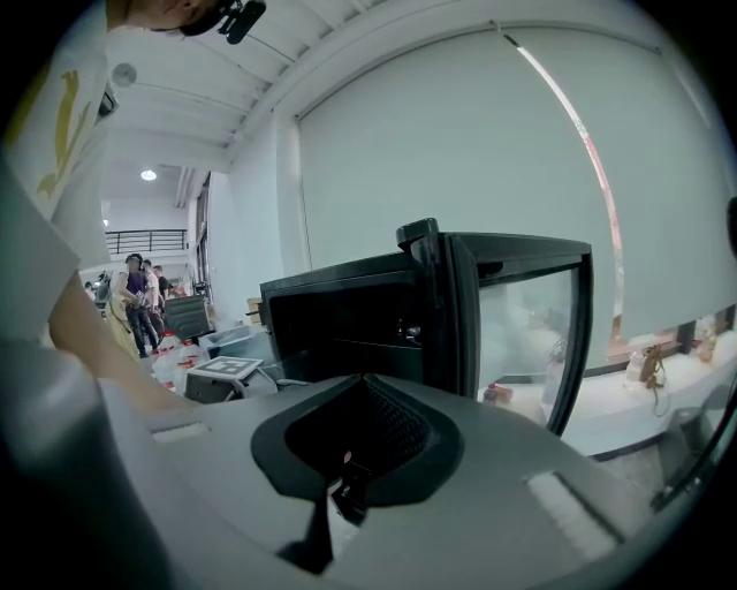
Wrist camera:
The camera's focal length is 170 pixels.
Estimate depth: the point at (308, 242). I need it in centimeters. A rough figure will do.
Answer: Looks like 117cm.
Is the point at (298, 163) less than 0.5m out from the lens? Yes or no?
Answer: no
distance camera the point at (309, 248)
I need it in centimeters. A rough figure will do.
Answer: The camera is 117cm from the point at (309, 248).
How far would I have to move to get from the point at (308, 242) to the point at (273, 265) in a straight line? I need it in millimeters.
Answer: About 288mm.
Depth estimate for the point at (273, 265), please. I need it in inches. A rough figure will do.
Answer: The camera is 43in from the point at (273, 265).
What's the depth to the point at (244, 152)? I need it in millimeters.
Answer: I'd estimate 1223mm.
